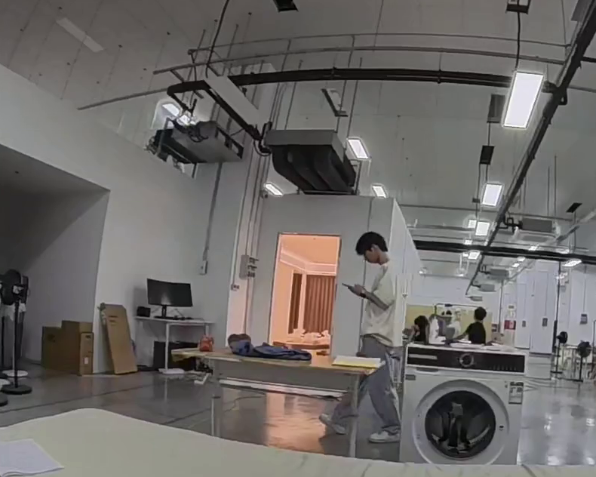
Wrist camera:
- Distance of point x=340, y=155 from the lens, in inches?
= 260.0
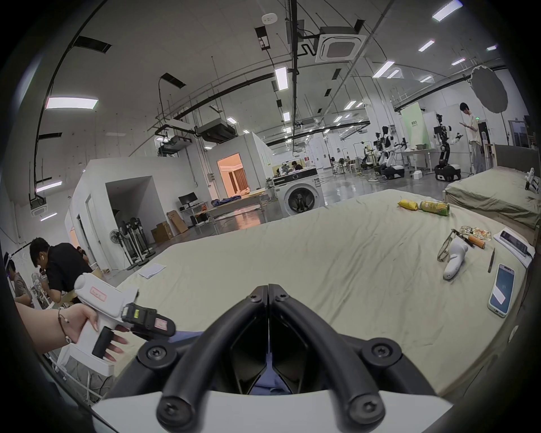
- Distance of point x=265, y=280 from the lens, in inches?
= 19.8
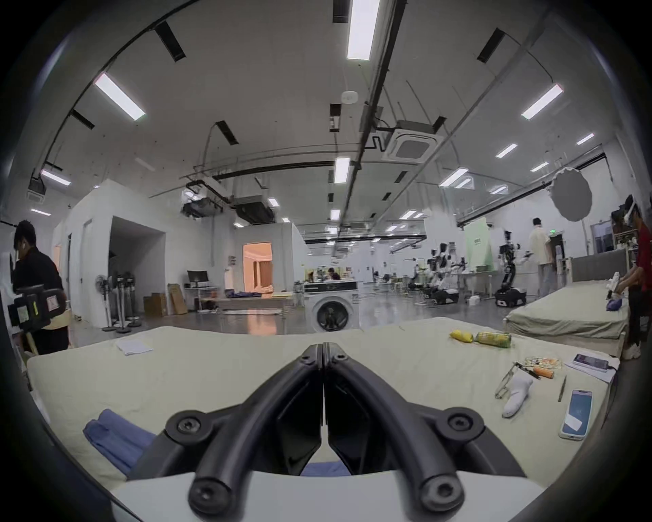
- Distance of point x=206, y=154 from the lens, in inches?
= 208.2
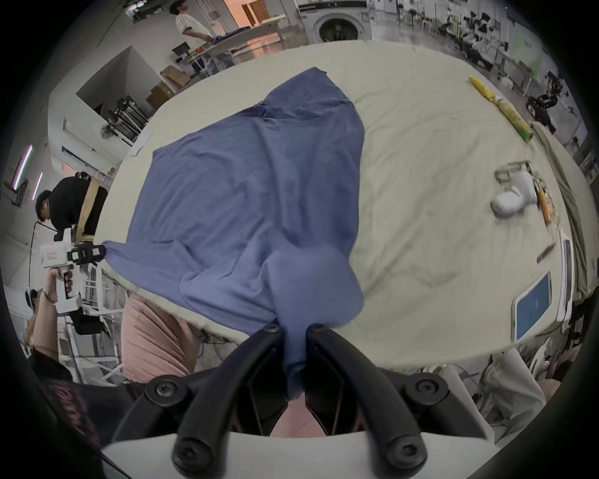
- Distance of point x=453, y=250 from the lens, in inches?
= 7.3
